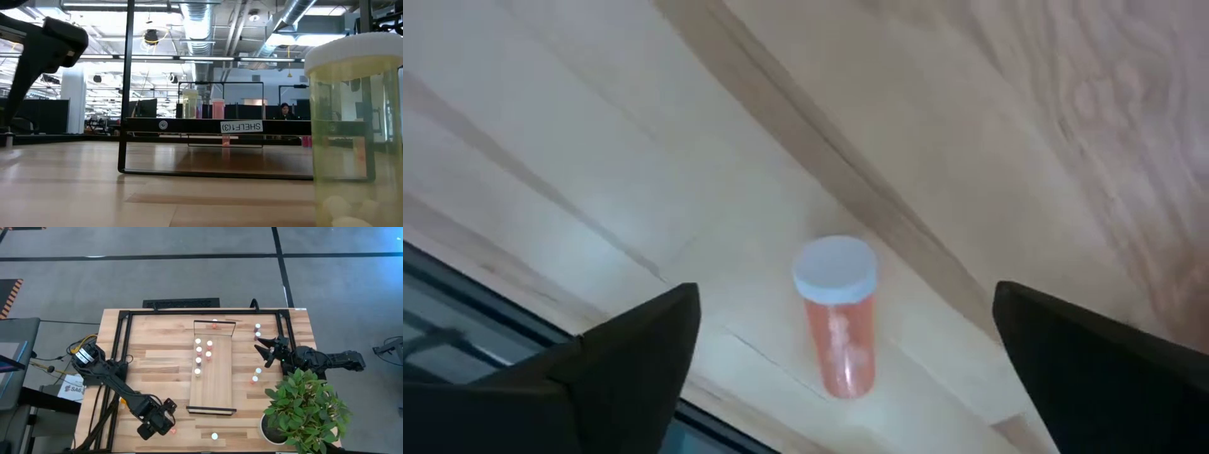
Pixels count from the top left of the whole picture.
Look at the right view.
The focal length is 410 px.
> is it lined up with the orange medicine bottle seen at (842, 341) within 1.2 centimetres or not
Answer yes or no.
No
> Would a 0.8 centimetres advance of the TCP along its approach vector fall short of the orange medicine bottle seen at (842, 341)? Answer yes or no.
Yes
